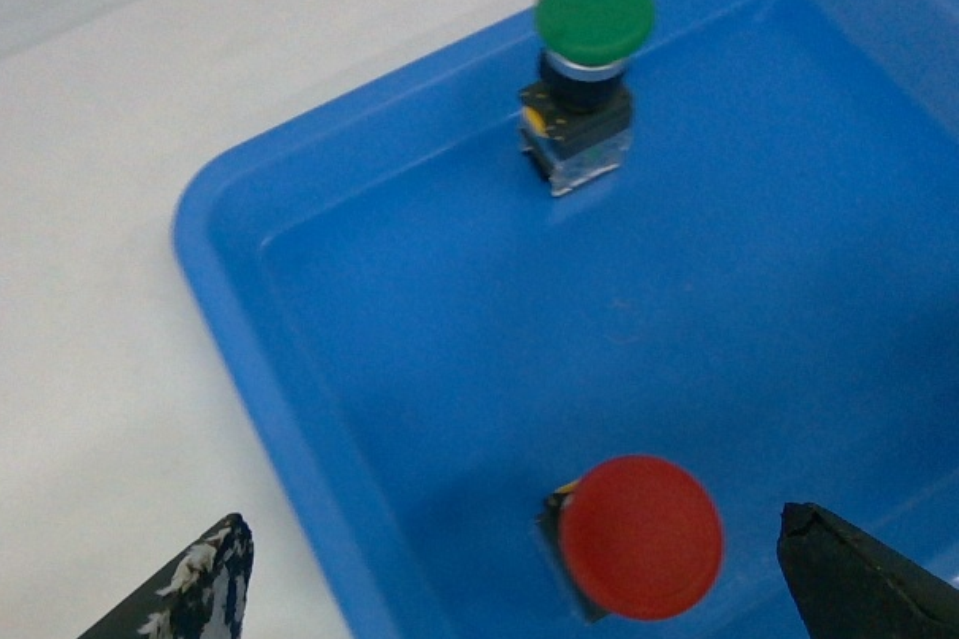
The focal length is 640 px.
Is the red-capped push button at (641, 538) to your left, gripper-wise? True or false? false
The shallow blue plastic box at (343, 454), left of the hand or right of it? left
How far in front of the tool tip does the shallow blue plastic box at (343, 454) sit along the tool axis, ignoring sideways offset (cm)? 11.0 centimetres
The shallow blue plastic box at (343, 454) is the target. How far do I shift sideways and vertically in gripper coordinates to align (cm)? 5.2 centimetres to the left and 6.5 centimetres down
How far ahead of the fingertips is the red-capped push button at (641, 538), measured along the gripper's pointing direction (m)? 0.034 metres
